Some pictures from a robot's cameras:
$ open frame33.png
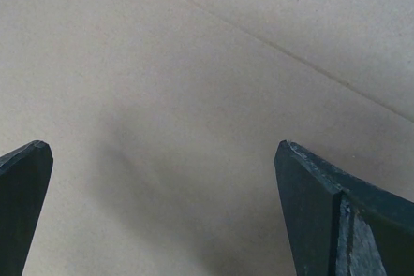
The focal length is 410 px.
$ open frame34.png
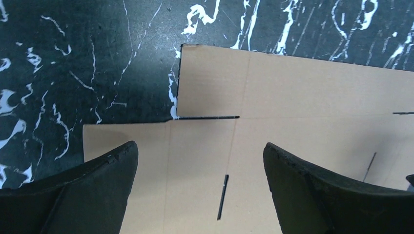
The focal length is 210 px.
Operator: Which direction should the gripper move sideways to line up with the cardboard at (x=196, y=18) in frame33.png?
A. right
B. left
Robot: A
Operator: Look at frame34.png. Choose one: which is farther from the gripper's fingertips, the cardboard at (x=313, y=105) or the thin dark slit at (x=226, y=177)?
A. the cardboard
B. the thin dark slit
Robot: A
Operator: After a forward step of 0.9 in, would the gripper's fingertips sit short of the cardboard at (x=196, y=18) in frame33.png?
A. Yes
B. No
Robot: A
